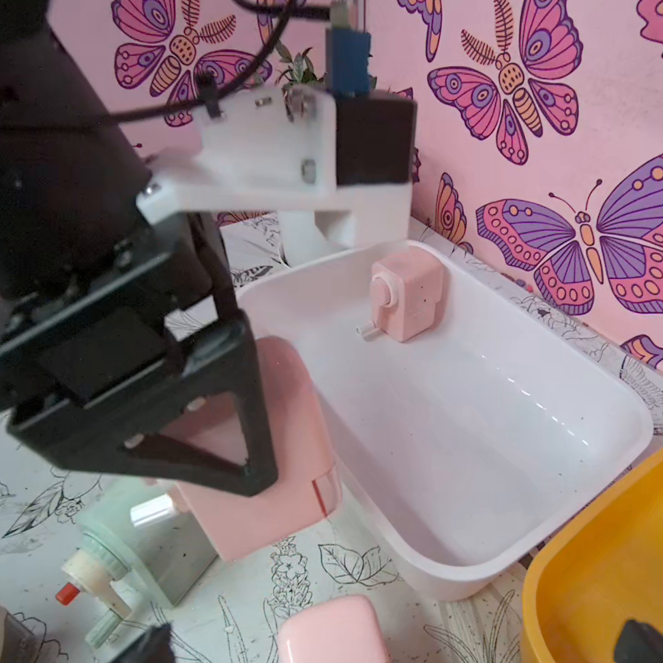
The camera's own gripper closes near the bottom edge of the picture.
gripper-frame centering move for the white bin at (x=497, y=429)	9.5 centimeters to the right, 14.2 centimeters down
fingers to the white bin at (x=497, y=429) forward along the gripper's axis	32.5 centimeters
